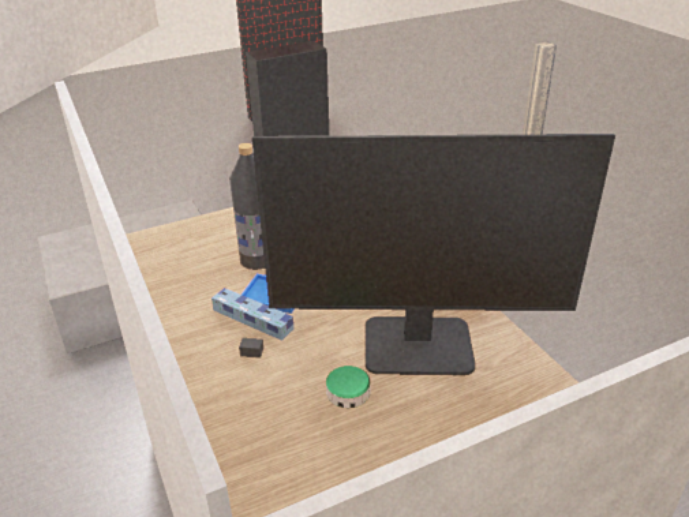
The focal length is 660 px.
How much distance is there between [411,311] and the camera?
4.402ft

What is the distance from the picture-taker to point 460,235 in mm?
1222

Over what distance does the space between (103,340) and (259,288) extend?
131.9cm

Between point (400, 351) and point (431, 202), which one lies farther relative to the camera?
point (400, 351)

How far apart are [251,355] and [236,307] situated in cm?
12.9

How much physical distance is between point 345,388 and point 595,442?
1.570 ft

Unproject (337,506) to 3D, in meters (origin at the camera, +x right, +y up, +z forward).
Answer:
(-0.007, -0.262, 0.706)

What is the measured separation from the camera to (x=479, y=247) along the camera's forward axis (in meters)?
1.24

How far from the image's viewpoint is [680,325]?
2.66m

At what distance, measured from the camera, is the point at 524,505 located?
2.961 ft

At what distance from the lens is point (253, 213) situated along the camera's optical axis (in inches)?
60.11

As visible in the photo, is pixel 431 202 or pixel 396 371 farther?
pixel 396 371

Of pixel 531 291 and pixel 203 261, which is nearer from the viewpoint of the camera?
pixel 531 291

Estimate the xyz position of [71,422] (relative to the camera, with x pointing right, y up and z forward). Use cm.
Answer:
(-94.4, -56.6, 228.4)

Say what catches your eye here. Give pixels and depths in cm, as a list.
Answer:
- box [253,314]: 142.1 cm
- monitor [427,232]: 122.1 cm
- can [348,386]: 124.8 cm
- bottle [247,210]: 152.2 cm

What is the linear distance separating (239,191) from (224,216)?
34.7 cm

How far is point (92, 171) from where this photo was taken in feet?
3.70

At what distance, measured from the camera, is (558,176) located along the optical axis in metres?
1.15
